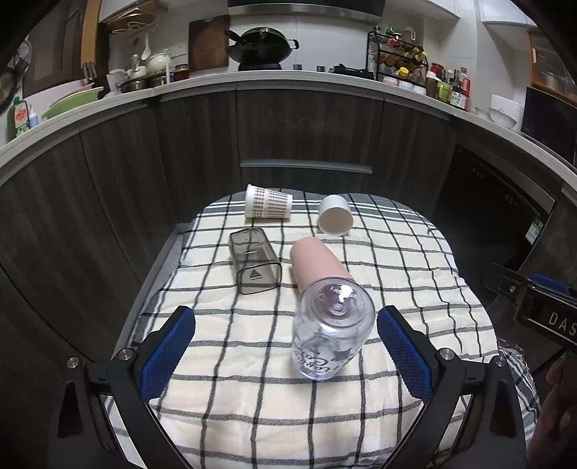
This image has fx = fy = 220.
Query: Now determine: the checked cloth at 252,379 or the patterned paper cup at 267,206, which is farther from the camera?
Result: The patterned paper cup.
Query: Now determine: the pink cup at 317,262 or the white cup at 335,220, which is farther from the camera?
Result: The white cup.
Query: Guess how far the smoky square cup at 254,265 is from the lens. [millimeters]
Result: 292 millimeters.
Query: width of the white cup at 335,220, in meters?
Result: 0.07 meters.
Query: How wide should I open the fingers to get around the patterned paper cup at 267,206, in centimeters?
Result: 6 centimeters.
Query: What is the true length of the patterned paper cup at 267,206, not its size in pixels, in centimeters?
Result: 10 centimeters.
